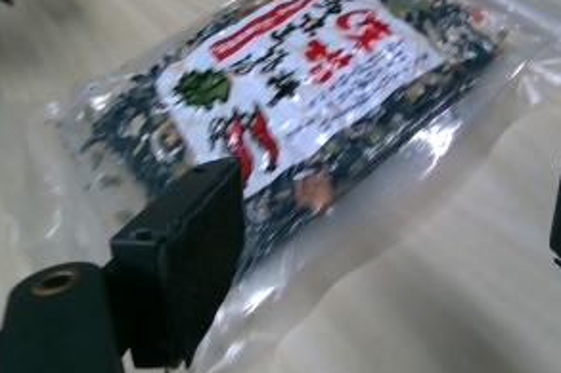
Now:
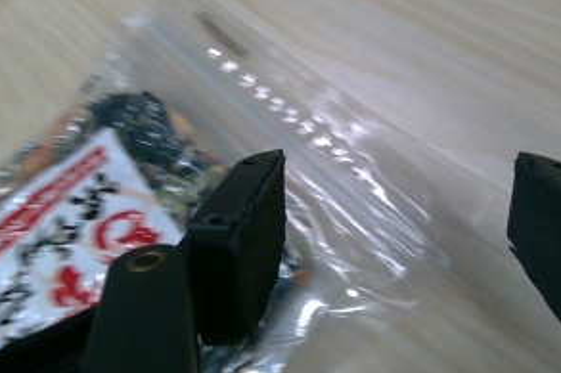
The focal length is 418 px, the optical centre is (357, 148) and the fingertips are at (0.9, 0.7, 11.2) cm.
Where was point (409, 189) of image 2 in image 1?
out of view
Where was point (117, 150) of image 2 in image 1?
out of view
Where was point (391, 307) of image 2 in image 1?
out of view
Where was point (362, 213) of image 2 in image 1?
[548, 16]
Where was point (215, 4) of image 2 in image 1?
out of view
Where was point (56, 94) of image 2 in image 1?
out of view
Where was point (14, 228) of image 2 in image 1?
[266, 22]
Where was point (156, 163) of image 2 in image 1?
out of view
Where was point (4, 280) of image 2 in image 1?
[262, 49]
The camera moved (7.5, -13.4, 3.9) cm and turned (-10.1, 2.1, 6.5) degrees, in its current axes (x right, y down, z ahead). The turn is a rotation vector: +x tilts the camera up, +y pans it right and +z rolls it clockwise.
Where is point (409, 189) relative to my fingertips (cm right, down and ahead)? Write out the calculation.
Same point in image 1: out of view, so can't triangulate
Depth by eye ~ 15.6 cm
Right of the camera = (x - centre x) * depth / focal length = (409 - 357) * 15.6 / 418 = 1.9 cm
Down from the camera = (y - centre y) * depth / focal length = (189 - 148) * 15.6 / 418 = 1.5 cm
Offset = (right, down, depth) - fingertips = (1.9, 1.5, 15.6) - (0.9, 0.7, 11.2) = (1.0, 0.8, 4.4) cm
Would closing now pinch that exact spot? no
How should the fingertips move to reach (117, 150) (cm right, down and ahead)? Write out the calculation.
Same point in image 1: out of view, so can't triangulate
Depth by eye ~ 17.6 cm
Right of the camera = (x - centre x) * depth / focal length = (117 - 357) * 17.6 / 418 = -10.1 cm
Down from the camera = (y - centre y) * depth / focal length = (150 - 148) * 17.6 / 418 = 0.1 cm
Offset = (right, down, depth) - fingertips = (-10.1, 0.1, 17.6) - (0.9, 0.7, 11.2) = (-11.0, -0.6, 6.4) cm
Would closing now pinch that exact spot? no
